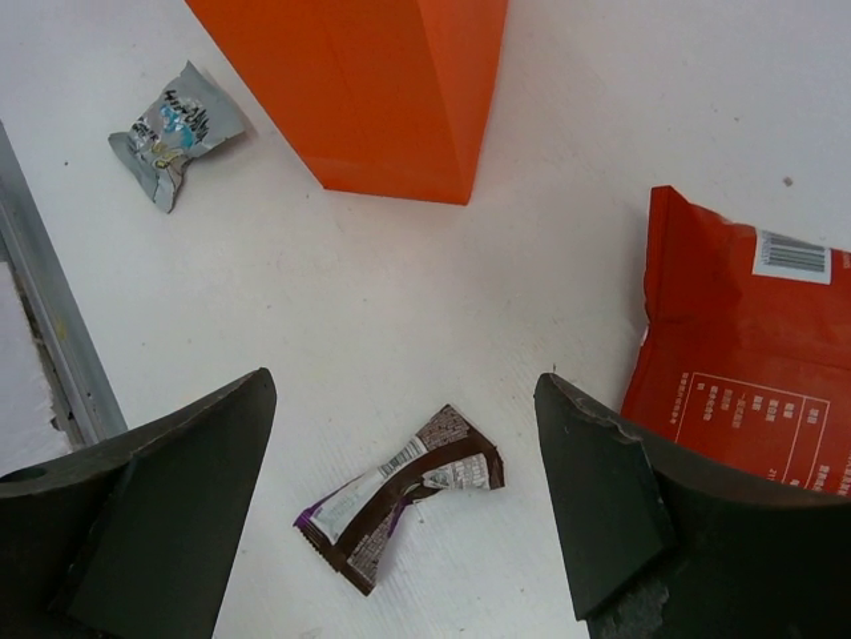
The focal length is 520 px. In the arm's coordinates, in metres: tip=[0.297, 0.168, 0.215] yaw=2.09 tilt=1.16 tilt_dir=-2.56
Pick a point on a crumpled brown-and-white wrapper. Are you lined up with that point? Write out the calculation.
Crumpled brown-and-white wrapper: pixel (399, 493)
Spot straight below the gripper: (455, 431)
Error right in the picture: about -0.031 m
Error up in the picture: about -0.036 m
Picture right, in the arm's axes = (cos(yaw), sin(yaw)) = (cos(2.09), sin(2.09)) = (-0.496, 0.868)
Picture up, in the arm's axes = (-sin(yaw), cos(yaw)) = (-0.868, -0.496)
Move = error right * picture right + error up * picture up = -0.031 * (-0.496, 0.868) + (-0.036) * (-0.868, -0.496) = (0.047, -0.009) m
Goal = tip + move = (0.297, 0.168) + (0.047, -0.009) = (0.344, 0.159) m
Length of the move = sqrt(0.047^2 + (-0.009)^2) = 0.048 m
Lined up (within 0.02 m)? 0.048 >= 0.02, so no
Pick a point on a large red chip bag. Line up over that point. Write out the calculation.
Large red chip bag: pixel (731, 360)
Spot straight below the gripper: (455, 431)
Error right in the picture: about 0.140 m
Error up in the picture: about 0.028 m
Picture right, in the arm's axes = (cos(yaw), sin(yaw)) = (cos(2.09), sin(2.09)) = (-0.496, 0.868)
Picture up, in the arm's axes = (-sin(yaw), cos(yaw)) = (-0.868, -0.496)
Move = error right * picture right + error up * picture up = 0.140 * (-0.496, 0.868) + 0.028 * (-0.868, -0.496) = (-0.094, 0.108) m
Goal = tip + move = (0.297, 0.168) + (-0.094, 0.108) = (0.203, 0.276) m
Length of the move = sqrt((-0.094)^2 + 0.108^2) = 0.143 m
Lined up to begin with (within 0.02 m)? 0.143 >= 0.02, so no
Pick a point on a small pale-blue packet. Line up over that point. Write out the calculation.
Small pale-blue packet: pixel (173, 133)
Spot straight below the gripper: (455, 431)
Error right in the picture: about -0.224 m
Error up in the picture: about 0.234 m
Picture right, in the arm's axes = (cos(yaw), sin(yaw)) = (cos(2.09), sin(2.09)) = (-0.496, 0.868)
Picture up, in the arm's axes = (-sin(yaw), cos(yaw)) = (-0.868, -0.496)
Move = error right * picture right + error up * picture up = -0.224 * (-0.496, 0.868) + 0.234 * (-0.868, -0.496) = (-0.092, -0.310) m
Goal = tip + move = (0.297, 0.168) + (-0.092, -0.310) = (0.205, -0.142) m
Length of the move = sqrt((-0.092)^2 + (-0.310)^2) = 0.323 m
Lined up to begin with (within 0.02 m)? 0.323 >= 0.02, so no
